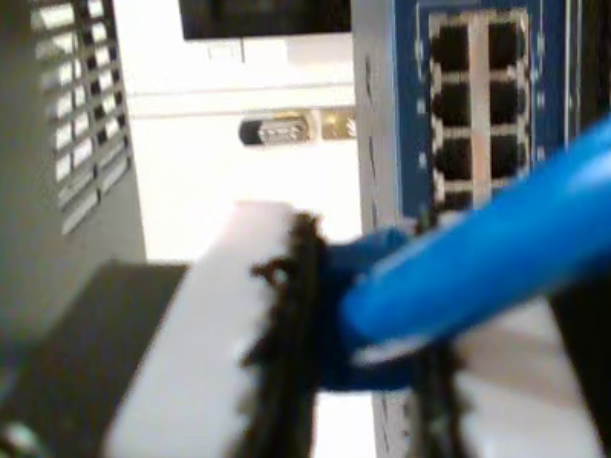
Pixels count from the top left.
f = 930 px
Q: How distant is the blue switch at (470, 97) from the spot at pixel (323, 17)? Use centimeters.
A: 239.9 centimeters
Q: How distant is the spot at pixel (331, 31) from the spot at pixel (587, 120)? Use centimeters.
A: 241.3 centimeters
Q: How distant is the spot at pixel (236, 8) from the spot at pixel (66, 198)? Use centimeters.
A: 214.3 centimeters
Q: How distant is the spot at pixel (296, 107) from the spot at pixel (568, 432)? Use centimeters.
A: 269.3 centimeters
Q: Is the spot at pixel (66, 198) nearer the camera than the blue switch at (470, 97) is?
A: no
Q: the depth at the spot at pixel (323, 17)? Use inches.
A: 101.2 inches
